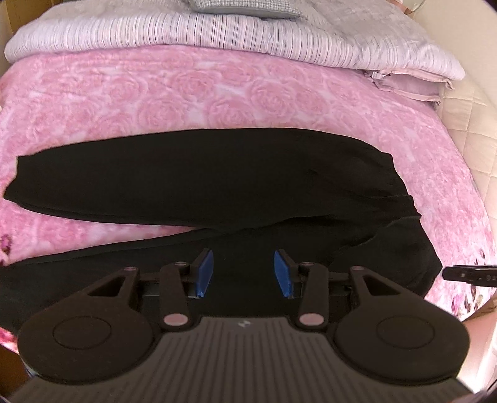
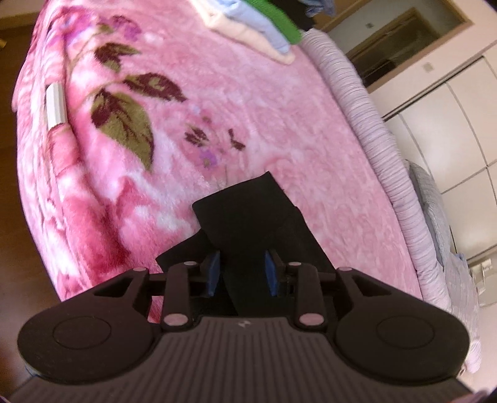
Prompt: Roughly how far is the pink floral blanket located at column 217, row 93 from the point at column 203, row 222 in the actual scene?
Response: about 6.9 inches

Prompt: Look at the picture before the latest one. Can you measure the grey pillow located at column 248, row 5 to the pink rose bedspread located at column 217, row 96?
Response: about 15.0 inches

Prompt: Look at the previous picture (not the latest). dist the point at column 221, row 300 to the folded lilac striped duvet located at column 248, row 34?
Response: about 27.3 inches

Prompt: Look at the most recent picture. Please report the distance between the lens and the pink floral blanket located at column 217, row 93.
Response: about 10.3 inches

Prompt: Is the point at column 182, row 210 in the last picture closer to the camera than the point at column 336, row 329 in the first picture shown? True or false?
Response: false

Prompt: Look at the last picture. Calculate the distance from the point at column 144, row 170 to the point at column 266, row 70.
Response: about 15.7 inches

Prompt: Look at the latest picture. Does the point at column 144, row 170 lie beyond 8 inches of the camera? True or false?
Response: false

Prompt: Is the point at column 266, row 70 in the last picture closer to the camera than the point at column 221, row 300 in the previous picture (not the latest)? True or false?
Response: false

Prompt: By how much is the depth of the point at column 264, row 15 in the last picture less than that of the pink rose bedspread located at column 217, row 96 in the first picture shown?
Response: 6.3 inches

